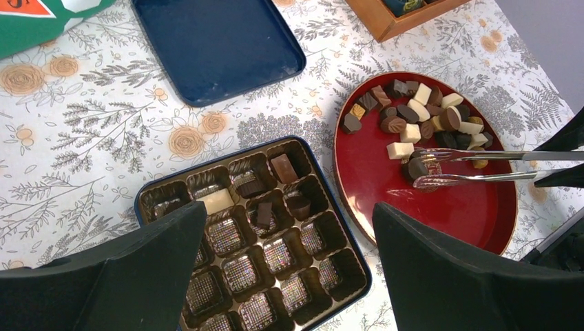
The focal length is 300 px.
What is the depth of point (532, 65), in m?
0.610
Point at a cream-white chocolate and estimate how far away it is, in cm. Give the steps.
Location: (400, 149)
Edges: (387, 150), (414, 150)
Apparent size = 414 − 387 = 27 px
Actual size ≈ 3.9 cm
Depth = focal length × actual size ÷ apparent size = 300 × 3.9 ÷ 27 = 43.3 cm
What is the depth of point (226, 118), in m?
0.371
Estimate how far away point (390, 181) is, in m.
0.409
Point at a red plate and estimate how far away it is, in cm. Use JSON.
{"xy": [469, 210], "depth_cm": 43.5}
